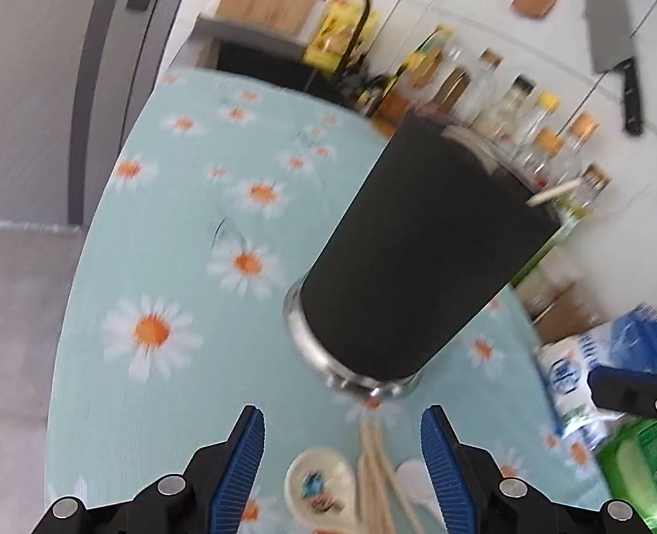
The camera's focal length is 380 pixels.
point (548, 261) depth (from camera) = 40.4cm.
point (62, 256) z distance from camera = 120.6cm.
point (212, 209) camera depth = 32.1cm.
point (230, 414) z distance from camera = 19.5cm.
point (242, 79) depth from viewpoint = 63.7cm.
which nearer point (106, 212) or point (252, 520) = Point (252, 520).
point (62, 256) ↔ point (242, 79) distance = 107.7cm.
